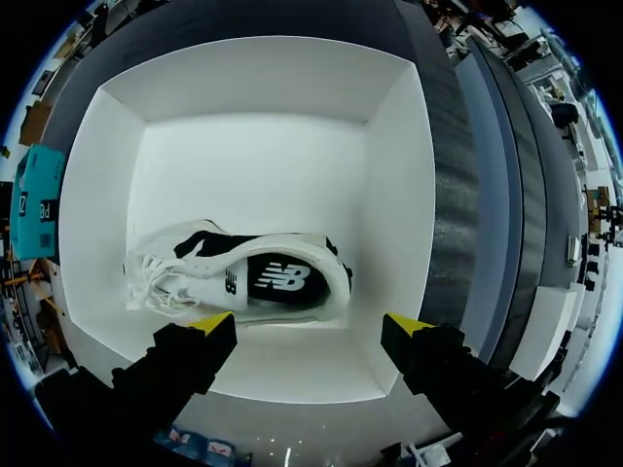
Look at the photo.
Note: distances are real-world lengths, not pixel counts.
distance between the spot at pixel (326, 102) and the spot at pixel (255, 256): 0.207 metres
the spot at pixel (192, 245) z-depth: 0.191 metres
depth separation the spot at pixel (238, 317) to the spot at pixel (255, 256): 0.047 metres
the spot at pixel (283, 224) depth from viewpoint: 0.256 metres
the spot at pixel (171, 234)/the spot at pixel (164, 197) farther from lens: the spot at pixel (164, 197)
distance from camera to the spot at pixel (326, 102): 0.219 metres
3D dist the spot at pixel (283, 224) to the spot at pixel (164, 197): 0.184 metres
